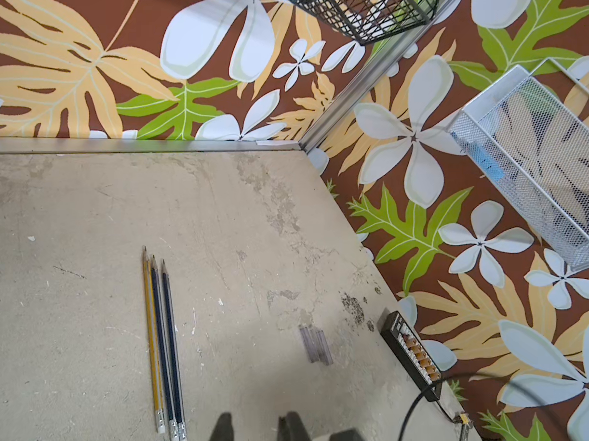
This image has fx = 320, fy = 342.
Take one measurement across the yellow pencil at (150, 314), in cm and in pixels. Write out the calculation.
Physical size ~ 18.4 cm
Edges: (144, 248), (161, 433)
Size in pixels = sqrt((161 - 144)**2 + (433 - 248)**2) = 186 px
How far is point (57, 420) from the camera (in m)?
0.26
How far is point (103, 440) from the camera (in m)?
0.28
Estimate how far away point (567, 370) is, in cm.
56.7
